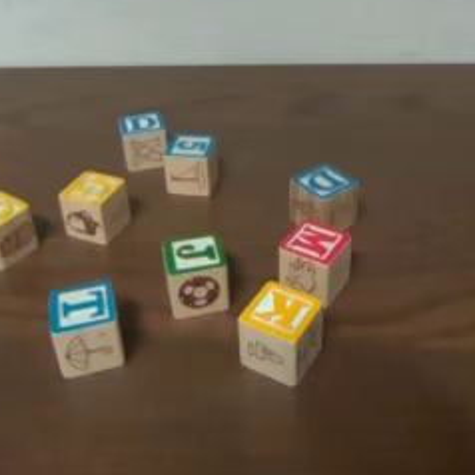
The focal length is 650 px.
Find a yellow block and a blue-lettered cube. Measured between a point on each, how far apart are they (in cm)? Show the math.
Yellow block: at (284, 308), depth ≈ 30.0 cm
Blue-lettered cube: at (324, 188), depth ≈ 38.3 cm
Difference across the image ≈ 5.9 cm
Depth difference = 38.3 − 30.0 = 8.3 cm
Distance = √(difference across the image² + depth difference²) = √(5.9² + 8.3²) = 10.2 cm
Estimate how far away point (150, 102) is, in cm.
56.1
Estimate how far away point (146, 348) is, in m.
0.322
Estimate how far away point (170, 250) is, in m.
0.339
